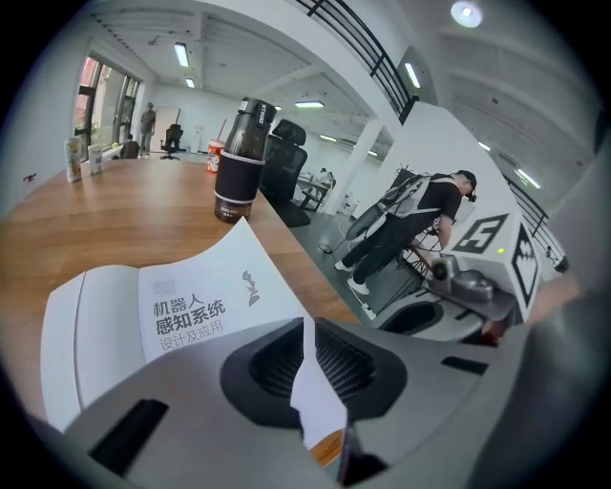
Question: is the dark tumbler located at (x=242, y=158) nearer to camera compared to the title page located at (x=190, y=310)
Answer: No

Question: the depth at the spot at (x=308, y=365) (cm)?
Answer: Approx. 13.7 centimetres

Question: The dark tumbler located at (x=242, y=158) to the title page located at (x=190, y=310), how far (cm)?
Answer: Approx. 24.9 centimetres

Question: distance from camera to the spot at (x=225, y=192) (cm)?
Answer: Approx. 25.2 centimetres

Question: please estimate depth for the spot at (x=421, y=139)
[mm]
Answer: Approx. 2264 millimetres

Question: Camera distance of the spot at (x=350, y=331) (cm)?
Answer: Approx. 7.9 centimetres

